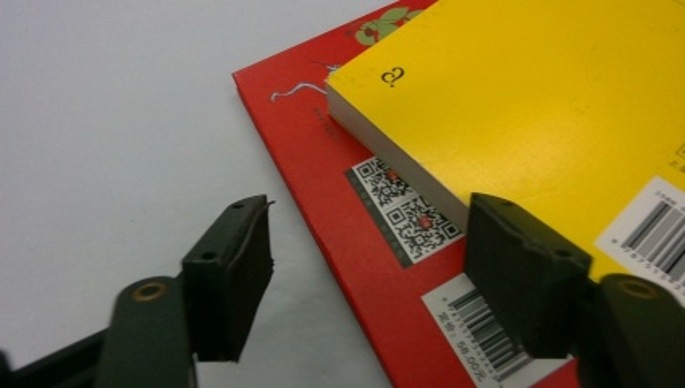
The yellow book near (524, 97) is less than 3 in from camera, true? (Y/N)
N
nearer the camera? the surface at (588, 198) or the surface at (126, 219)
the surface at (588, 198)
the depth at the surface at (222, 102)?
6.5 in
Quick one: the surface at (49, 312) nearer the lens than the surface at (159, 301)? (Y/N)
N
how far away is the yellow book near (524, 97) from the surface at (49, 312)
7.3 in
